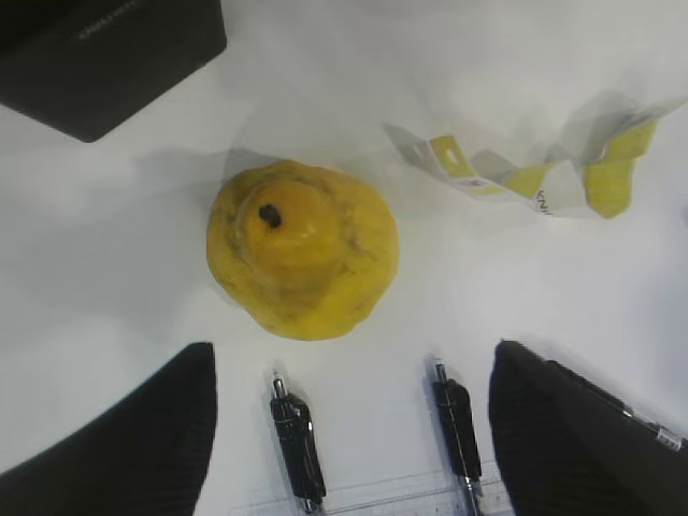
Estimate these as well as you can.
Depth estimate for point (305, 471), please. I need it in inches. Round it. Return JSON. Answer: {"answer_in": 9}
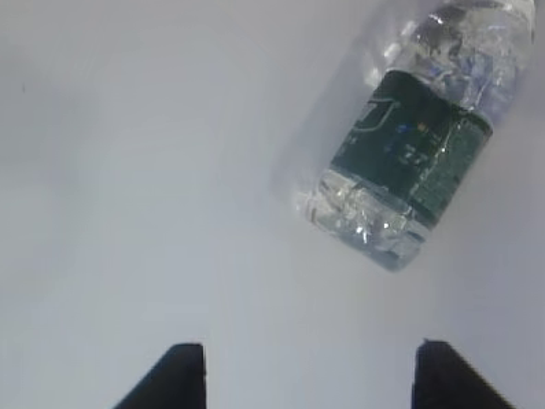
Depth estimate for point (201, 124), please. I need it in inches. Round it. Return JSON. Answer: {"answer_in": 14}
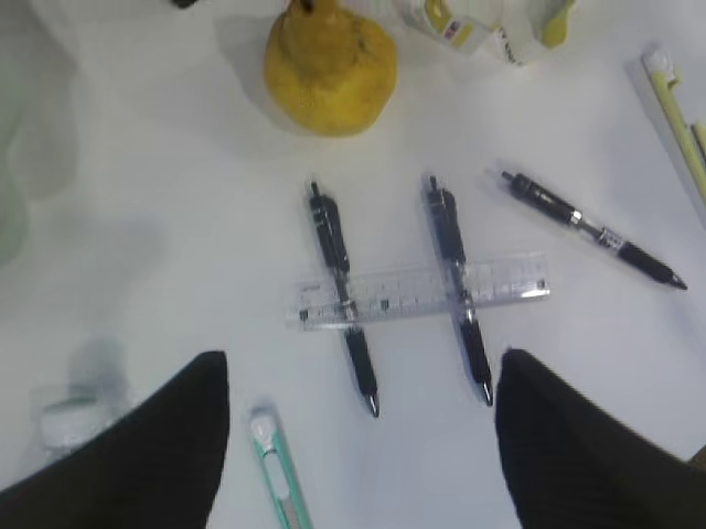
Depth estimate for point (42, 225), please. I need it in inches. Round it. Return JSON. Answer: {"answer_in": 13}
